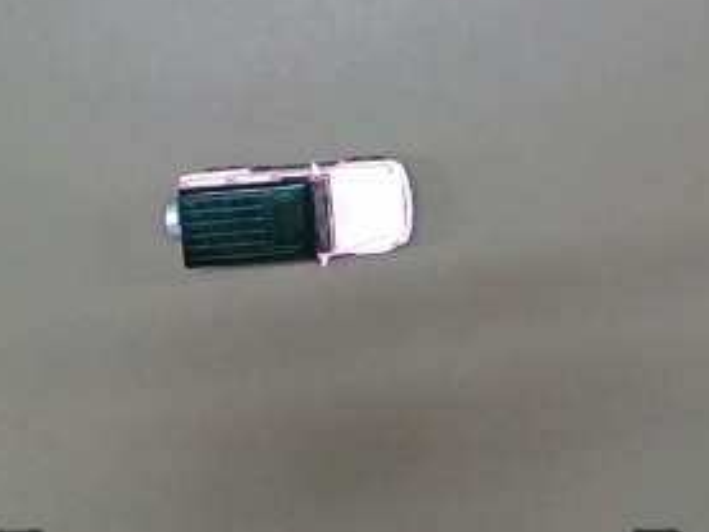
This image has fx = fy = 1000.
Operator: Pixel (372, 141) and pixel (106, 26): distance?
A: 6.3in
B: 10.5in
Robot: A: 6.3in
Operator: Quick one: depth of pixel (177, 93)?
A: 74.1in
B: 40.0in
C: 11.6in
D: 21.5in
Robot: D: 21.5in
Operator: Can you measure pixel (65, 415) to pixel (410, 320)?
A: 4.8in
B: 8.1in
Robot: B: 8.1in
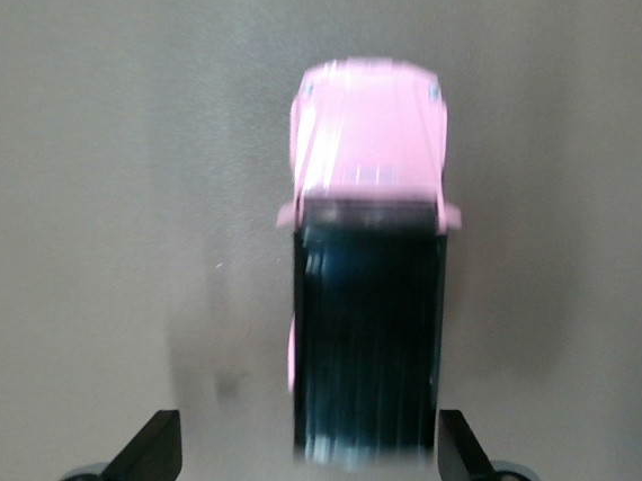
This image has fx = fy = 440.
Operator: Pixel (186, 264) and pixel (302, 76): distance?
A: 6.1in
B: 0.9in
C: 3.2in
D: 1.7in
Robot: C: 3.2in
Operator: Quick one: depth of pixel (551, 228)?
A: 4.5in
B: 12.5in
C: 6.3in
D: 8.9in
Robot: C: 6.3in
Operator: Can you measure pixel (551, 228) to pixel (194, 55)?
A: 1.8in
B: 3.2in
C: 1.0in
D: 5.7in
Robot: D: 5.7in
